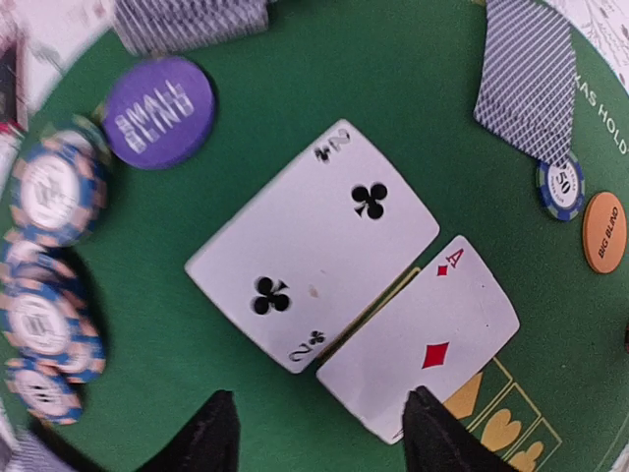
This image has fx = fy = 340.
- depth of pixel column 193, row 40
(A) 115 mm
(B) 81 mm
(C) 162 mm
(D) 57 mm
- (A)
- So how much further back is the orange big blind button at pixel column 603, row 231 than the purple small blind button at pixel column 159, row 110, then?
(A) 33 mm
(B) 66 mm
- (A)
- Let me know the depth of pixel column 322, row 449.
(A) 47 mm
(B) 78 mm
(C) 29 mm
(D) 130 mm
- (D)
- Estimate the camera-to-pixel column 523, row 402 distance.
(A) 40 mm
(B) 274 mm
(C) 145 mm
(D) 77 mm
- (C)
